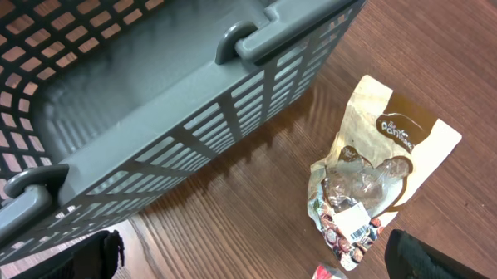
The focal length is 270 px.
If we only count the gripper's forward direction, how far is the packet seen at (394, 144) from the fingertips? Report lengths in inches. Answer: 9.2 in
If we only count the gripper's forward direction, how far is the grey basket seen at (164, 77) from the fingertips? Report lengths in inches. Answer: 12.4 in
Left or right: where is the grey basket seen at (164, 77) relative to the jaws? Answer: left
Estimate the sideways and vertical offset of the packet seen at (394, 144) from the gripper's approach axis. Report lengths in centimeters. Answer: right 17.9 cm, down 6.8 cm
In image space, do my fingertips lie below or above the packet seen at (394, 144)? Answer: below
